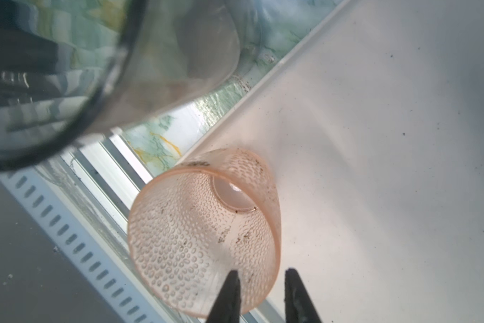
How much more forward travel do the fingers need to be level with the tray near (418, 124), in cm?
8.6
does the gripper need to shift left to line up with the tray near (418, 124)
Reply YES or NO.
NO.
